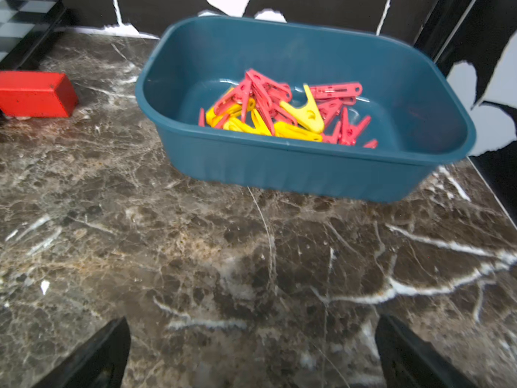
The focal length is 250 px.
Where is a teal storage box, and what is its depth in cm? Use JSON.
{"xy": [205, 53], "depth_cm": 26.7}
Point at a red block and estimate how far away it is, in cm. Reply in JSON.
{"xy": [27, 93], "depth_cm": 22.4}
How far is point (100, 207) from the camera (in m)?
0.194
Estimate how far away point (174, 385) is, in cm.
13.7
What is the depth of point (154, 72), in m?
0.199
